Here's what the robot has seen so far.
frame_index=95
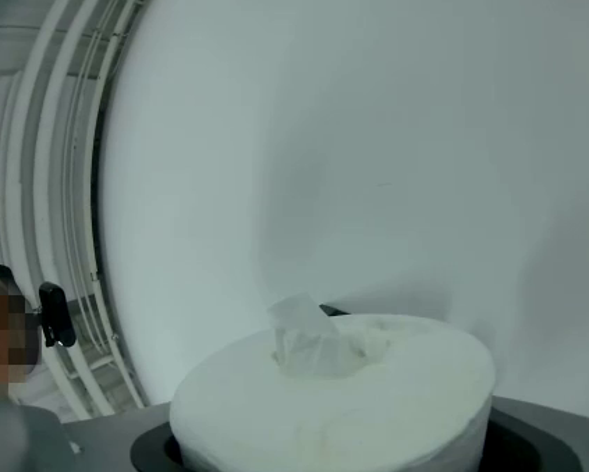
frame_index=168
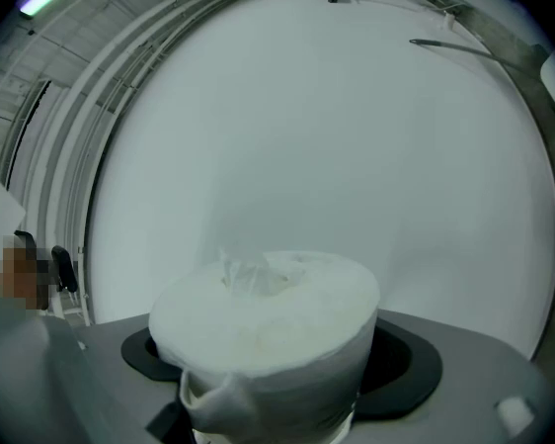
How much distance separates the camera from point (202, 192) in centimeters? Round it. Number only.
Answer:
28
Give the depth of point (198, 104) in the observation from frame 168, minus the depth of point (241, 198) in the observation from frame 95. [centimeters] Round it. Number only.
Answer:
5
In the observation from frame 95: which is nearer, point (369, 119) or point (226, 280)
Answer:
point (369, 119)
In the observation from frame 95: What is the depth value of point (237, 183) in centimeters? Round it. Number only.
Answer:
27
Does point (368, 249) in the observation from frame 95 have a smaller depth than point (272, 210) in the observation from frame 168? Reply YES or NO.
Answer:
YES
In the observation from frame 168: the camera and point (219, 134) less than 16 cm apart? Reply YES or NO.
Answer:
NO
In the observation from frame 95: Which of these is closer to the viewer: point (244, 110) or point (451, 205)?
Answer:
point (451, 205)
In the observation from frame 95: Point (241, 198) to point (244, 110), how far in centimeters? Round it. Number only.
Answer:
11
